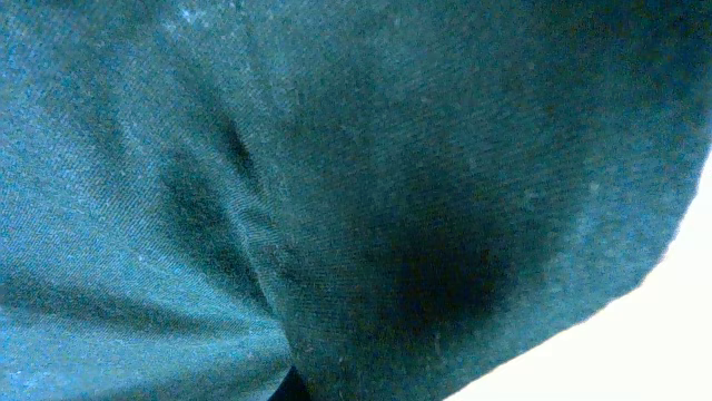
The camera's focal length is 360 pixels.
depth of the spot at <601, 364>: 10 centimeters
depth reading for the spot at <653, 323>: 9 centimeters
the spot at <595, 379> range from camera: 11 centimeters
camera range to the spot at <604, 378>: 11 centimeters
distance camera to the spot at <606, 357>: 10 centimeters
